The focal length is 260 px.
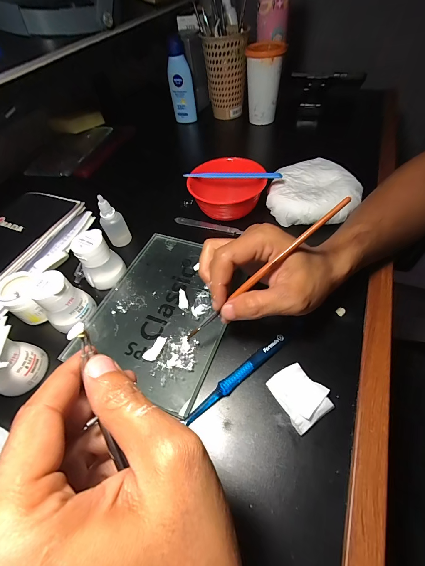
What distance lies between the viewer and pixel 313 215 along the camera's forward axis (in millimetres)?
339

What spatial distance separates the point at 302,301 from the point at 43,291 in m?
0.247

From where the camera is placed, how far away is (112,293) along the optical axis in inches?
12.41

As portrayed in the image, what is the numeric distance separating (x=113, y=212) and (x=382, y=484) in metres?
0.382

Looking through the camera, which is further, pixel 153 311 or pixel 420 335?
pixel 420 335

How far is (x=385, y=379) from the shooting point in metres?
0.231

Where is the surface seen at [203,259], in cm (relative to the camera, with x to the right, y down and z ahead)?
(-0.9, -2.3, 25.3)

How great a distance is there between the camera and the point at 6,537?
7.1 centimetres

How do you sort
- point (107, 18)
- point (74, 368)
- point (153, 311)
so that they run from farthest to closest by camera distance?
point (107, 18) → point (153, 311) → point (74, 368)

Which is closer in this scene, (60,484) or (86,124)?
(60,484)

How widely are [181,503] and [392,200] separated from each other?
30.9 cm

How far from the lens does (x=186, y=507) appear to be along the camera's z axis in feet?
0.291

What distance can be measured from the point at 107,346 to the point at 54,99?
56.2 centimetres

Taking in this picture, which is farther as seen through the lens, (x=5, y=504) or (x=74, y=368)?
(x=74, y=368)

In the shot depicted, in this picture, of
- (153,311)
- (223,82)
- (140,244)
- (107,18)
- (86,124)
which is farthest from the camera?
(140,244)

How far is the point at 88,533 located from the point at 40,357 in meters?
0.234

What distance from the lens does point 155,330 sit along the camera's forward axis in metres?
0.280

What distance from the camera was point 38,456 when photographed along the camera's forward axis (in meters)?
0.089

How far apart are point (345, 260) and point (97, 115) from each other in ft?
2.199

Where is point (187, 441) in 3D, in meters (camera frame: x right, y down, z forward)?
(-0.010, 0.062, 0.101)

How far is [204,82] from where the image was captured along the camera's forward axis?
0.608 metres

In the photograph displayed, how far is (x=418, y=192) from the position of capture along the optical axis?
26.2 centimetres

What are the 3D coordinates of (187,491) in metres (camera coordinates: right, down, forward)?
(-0.009, 0.074, 0.091)
